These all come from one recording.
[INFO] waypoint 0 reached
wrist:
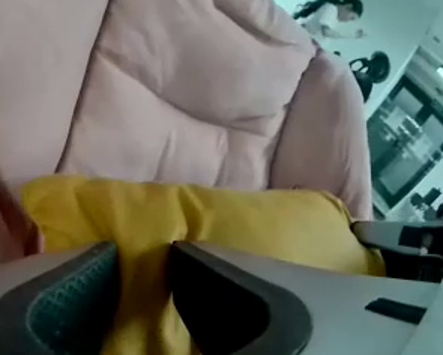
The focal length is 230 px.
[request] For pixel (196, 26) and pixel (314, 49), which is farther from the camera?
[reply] pixel (314, 49)
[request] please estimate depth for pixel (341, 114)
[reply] 40.9 centimeters
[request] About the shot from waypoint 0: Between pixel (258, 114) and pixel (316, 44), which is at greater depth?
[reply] pixel (316, 44)
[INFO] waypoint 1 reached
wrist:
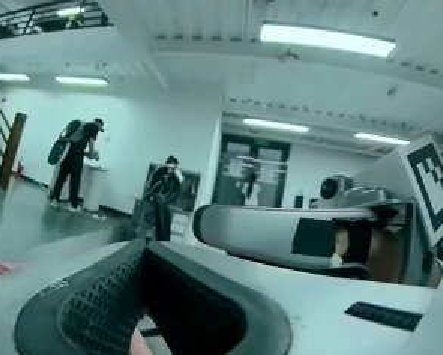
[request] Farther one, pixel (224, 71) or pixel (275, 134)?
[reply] pixel (275, 134)
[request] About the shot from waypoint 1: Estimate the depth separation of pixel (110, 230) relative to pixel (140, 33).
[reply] 59.7 centimeters
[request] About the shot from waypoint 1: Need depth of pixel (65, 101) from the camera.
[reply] 335.6 centimeters
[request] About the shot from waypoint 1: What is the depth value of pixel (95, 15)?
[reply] 249.4 centimeters
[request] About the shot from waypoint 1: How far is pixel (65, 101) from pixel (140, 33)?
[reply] 233.8 centimeters
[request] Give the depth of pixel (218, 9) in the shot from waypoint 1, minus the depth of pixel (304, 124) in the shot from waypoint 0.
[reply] 149.7 centimeters
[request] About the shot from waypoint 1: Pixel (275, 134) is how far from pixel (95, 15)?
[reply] 449.2 centimeters
